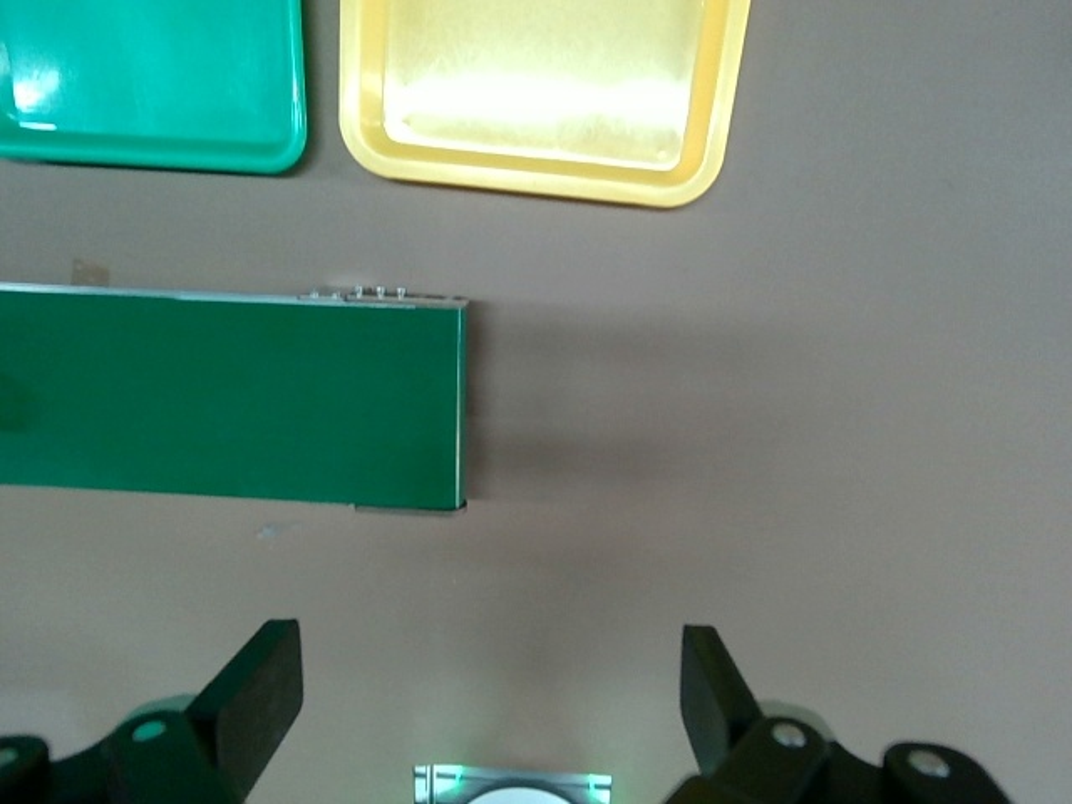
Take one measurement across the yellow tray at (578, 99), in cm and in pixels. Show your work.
Physical size ~ 26.4 cm
Edge pixels: (340, 103), (731, 103)
Apparent size = 731 - 340 = 391 px
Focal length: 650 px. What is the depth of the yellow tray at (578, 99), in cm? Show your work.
Depth = focal length * physical size / apparent size = 650 * 26.4 / 391 = 43.9 cm
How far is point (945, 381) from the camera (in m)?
0.51
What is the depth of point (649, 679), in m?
0.60
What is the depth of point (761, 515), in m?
0.55
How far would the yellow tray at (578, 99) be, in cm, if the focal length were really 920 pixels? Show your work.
Depth = focal length * physical size / apparent size = 920 * 26.4 / 391 = 62.1 cm
